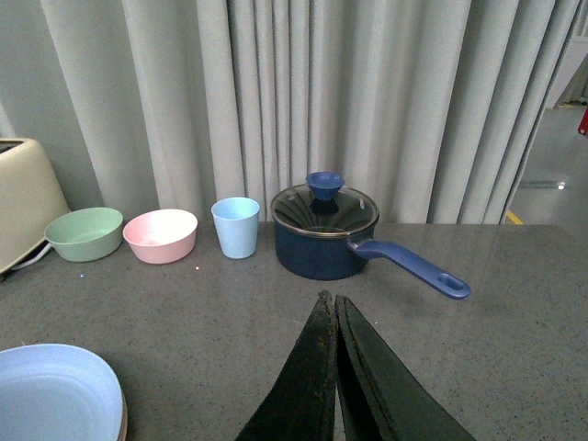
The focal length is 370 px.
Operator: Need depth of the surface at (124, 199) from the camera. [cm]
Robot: It's 69.8 centimeters away.
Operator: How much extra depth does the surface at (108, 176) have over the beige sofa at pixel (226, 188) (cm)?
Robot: I don't see any beige sofa in this image.
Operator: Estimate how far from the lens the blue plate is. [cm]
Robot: 37.3 centimeters from the camera.
